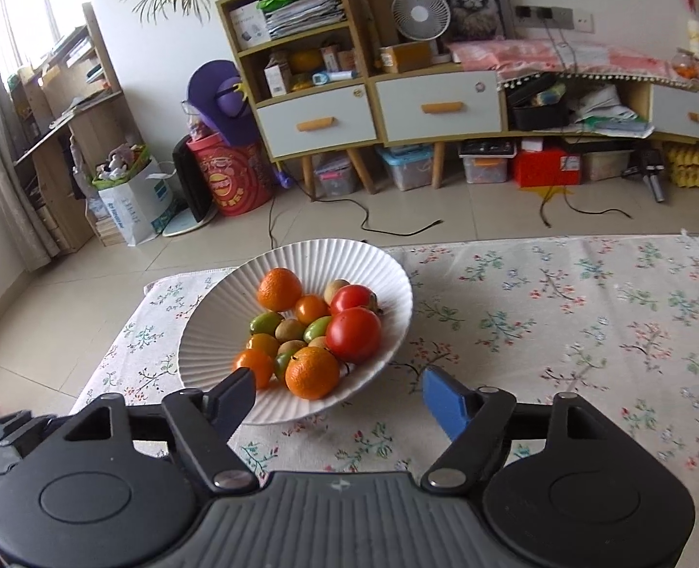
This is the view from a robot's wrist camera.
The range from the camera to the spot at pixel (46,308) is 1.3 m.
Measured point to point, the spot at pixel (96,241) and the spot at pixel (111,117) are 0.7 m apart.
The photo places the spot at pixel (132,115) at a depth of 1.4 m.
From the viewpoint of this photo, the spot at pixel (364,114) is 1.0 m away.
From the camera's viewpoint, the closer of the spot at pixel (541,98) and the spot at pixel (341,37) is the spot at pixel (541,98).
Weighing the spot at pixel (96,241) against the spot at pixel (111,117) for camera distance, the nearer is the spot at pixel (111,117).
